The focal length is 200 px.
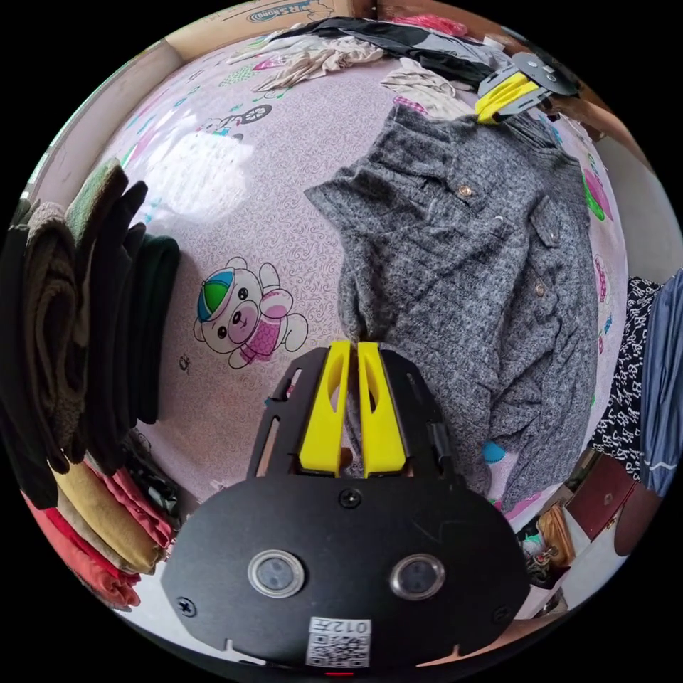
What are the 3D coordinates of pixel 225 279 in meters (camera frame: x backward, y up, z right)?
(-0.197, 0.075, -0.137)

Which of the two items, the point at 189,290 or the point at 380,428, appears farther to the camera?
the point at 189,290

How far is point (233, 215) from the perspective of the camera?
186 mm

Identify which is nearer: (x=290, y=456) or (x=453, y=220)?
(x=290, y=456)

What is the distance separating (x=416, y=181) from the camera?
0.526ft

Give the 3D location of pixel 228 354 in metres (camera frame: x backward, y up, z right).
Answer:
(-0.206, -0.009, -0.134)

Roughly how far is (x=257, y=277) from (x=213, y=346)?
0.322ft

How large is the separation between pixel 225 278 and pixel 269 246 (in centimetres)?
6.4

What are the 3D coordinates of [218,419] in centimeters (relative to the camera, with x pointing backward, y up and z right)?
(-21.7, -9.3, -16.4)

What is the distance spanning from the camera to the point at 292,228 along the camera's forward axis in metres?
0.18

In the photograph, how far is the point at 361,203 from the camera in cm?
17.2

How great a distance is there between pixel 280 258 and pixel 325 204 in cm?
7.4

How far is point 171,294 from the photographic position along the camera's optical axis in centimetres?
20.4

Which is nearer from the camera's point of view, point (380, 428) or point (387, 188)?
point (380, 428)

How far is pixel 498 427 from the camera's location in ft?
0.58

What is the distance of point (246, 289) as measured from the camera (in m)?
0.20

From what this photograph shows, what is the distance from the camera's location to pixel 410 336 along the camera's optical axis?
179mm

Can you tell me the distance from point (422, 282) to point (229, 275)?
205 millimetres

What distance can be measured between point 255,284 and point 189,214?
167 mm

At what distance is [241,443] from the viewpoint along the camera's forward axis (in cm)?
21.8

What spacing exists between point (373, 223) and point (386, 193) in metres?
0.04
